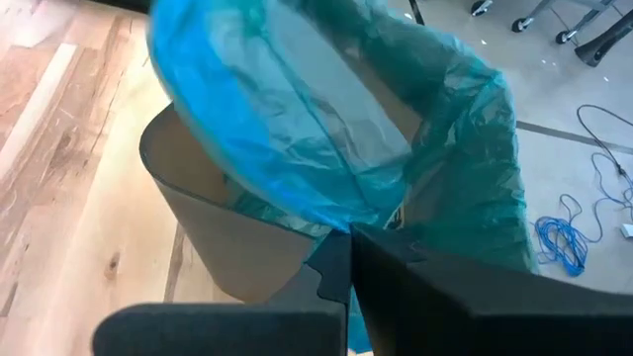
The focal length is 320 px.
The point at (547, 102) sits 2.38 m from the camera.
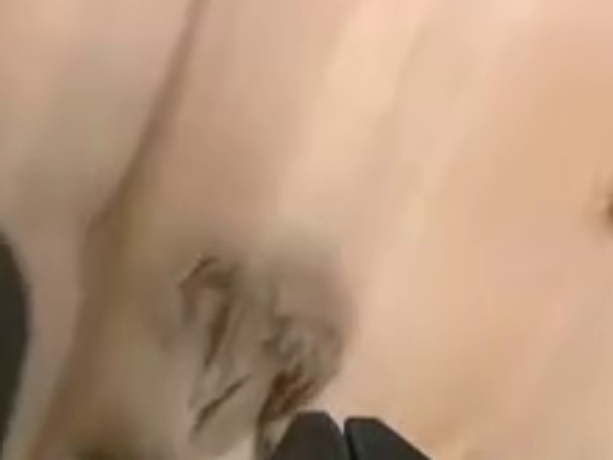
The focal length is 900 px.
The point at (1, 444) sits 0.31 m from the camera.
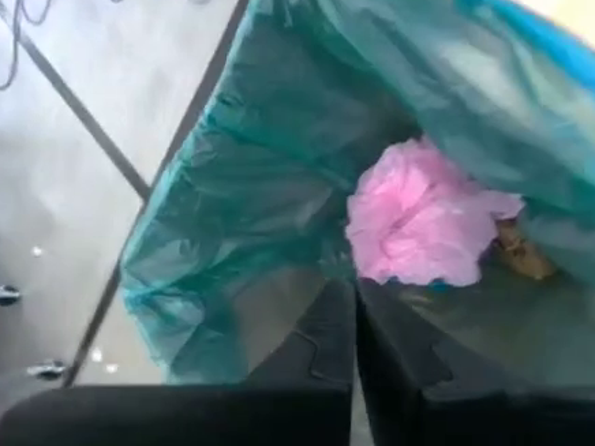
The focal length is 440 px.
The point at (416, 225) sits 0.24 m from the camera.
